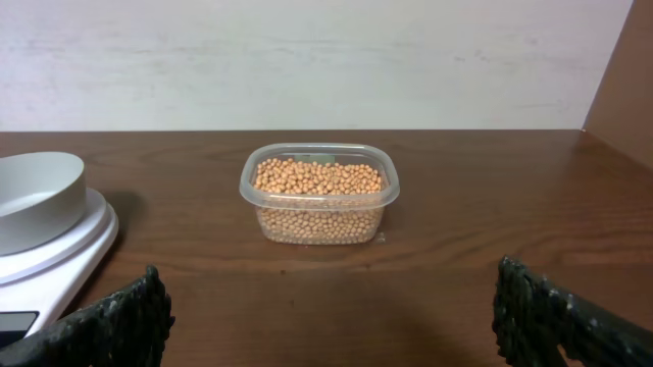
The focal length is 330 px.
1. Tool tip moves 220 millimeters along its heading. Still short of the scale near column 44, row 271 afterwards?
no
2. How far is the scale displaced sideways from the gripper fingers (mm)? Number only. Use signs: + is right.
-236
3. lateral offset of the bowl near column 42, row 176 from the gripper fingers (mm)? Number only. Use signs: + is right.
-280
4. Distance from the jaw tips to the bowl near column 42, row 176 along the approach axis (mm)? Number only.
223
